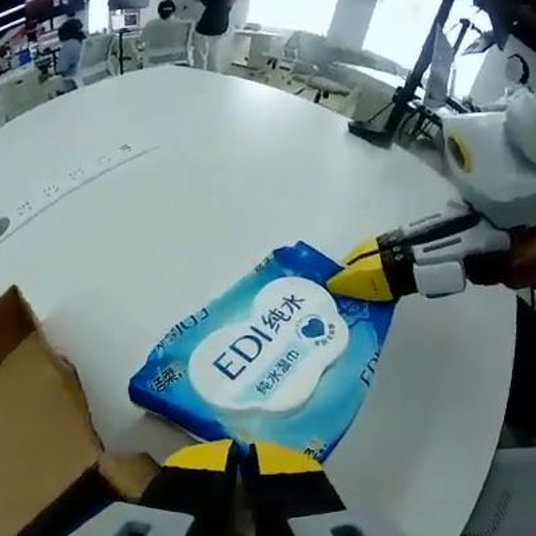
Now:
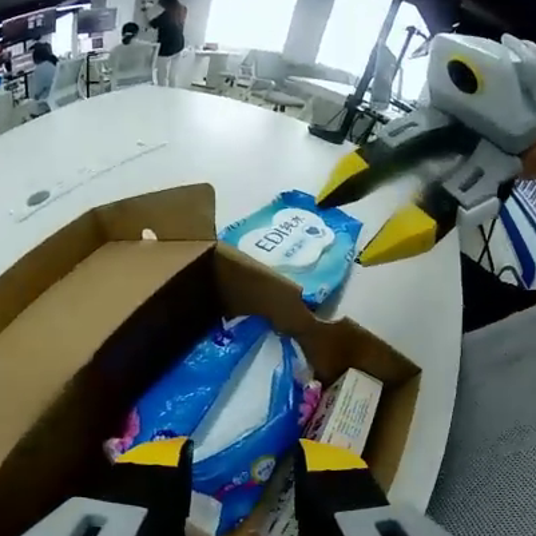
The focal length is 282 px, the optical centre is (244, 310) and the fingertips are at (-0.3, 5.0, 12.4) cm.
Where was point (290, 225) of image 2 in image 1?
[279, 316]
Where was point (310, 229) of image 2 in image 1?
[310, 324]
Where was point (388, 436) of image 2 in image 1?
out of view
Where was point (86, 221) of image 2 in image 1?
out of view
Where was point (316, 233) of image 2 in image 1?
[318, 333]
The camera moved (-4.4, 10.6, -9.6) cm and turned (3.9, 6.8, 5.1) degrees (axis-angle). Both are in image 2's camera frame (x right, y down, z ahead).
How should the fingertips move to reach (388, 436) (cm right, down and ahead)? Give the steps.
Match in image 1: out of view, so can't triangulate
Depth ≈ 13.5 cm
Right of the camera ≈ 8.3 cm
Down from the camera ≈ 7.2 cm
From the fingertips = (right, down, depth) - fingertips = (8.3, 7.2, 13.5) - (-0.3, 5.0, 12.4) = (8.6, 2.2, 1.1) cm
Between the fingers? no
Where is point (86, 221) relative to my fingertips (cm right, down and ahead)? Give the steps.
Match in image 1: out of view, so can't triangulate
Depth ≈ 23.3 cm
Right of the camera ≈ -15.4 cm
Down from the camera ≈ -8.7 cm
From the fingertips = (right, down, depth) - fingertips = (-15.4, -8.7, 23.3) - (-0.3, 5.0, 12.4) = (-15.1, -13.7, 10.9) cm
Between the fingers? no
